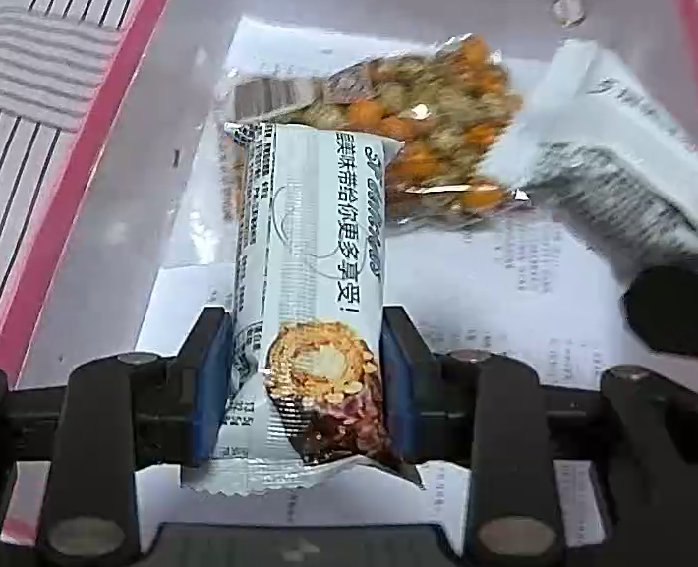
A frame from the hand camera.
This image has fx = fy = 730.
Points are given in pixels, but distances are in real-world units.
Straight-line distance, pixel 377,197 to pixel 673,235: 68 mm.
The actual distance between pixel 238,106 and pixel 671,41 is close to 196 mm.
Measured point to point, pixel 228,365 and pixel 138,323 are 157 mm apart.
In this image, the depth of pixel 238,106 is roughly 328 mm.
Between pixel 138,323 and pixel 228,365, the one that lies farther from the camera is pixel 138,323.
